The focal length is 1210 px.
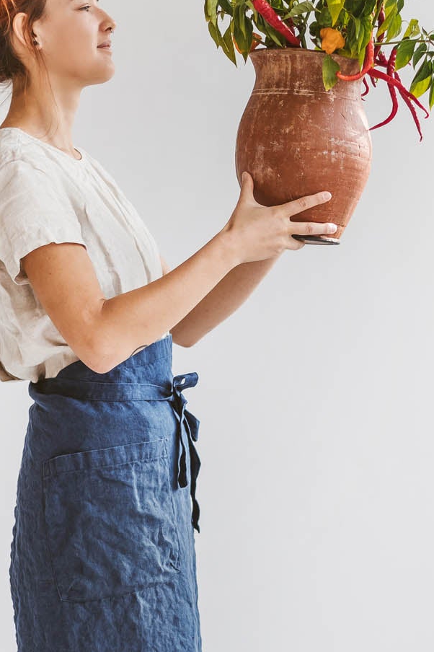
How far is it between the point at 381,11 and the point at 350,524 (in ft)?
3.75

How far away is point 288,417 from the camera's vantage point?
2.43 metres

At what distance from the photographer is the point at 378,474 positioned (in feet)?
7.99

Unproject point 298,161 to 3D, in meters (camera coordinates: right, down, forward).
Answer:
(0.11, -0.21, 1.61)

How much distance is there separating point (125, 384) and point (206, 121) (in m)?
0.94

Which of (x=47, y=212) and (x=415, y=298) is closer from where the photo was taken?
(x=47, y=212)

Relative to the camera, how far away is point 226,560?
7.92ft

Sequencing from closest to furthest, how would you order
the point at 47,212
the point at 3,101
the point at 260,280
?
the point at 47,212 < the point at 260,280 < the point at 3,101

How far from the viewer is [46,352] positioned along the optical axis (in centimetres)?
161

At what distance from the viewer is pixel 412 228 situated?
96.0 inches

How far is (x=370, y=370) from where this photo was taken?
2436 mm

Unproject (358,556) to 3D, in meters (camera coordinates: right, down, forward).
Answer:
(0.29, 0.47, 2.43)

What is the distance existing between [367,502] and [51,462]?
3.29 feet

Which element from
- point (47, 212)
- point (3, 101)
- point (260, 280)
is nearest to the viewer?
point (47, 212)

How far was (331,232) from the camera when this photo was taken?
163 cm

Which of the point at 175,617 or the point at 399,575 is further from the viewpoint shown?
the point at 399,575

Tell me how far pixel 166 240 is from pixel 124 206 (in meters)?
0.67

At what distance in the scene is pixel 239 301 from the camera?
1907 millimetres

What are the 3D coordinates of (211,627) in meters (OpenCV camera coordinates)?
(-0.01, 0.61, 2.41)

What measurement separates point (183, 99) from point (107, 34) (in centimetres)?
70

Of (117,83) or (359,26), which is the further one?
(117,83)

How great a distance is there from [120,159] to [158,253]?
2.33 feet

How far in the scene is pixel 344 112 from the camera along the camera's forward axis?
5.38 ft
